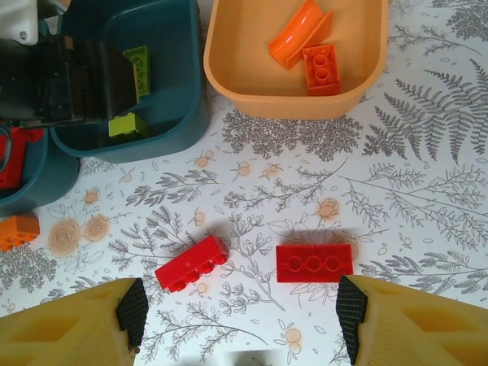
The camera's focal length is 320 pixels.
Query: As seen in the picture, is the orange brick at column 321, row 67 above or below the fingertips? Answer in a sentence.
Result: In the picture, the orange brick at column 321, row 67 is above the fingertips.
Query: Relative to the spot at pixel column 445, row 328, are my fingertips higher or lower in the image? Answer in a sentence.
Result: The fingertips are higher in the image.
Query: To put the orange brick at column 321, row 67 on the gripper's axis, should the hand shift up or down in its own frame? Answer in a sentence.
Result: It's up.
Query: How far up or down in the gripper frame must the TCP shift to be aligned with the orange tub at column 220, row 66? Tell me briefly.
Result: A correction of 1.2 inches up.
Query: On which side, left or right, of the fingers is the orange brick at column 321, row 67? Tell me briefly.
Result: Looks like right.
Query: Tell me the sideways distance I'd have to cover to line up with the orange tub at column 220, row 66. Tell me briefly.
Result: 0.7 inches left, roughly.
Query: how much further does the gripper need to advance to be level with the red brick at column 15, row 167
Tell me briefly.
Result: Something like 10.9 inches.
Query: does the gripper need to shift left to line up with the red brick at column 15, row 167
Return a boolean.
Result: True
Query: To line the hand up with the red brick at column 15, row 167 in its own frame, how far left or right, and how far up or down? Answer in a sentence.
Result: It's 10.6 inches left and 3.3 inches down in the gripper's frame.
